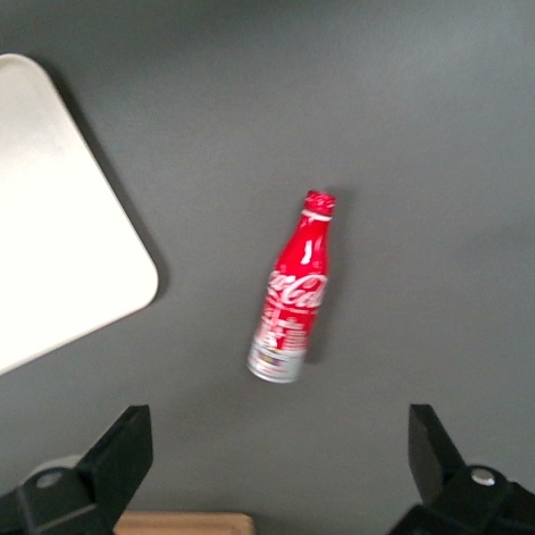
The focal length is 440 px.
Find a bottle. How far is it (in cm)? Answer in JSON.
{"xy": [299, 278], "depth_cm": 39.8}
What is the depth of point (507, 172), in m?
0.411
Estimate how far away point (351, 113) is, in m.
0.406
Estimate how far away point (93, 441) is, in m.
0.486
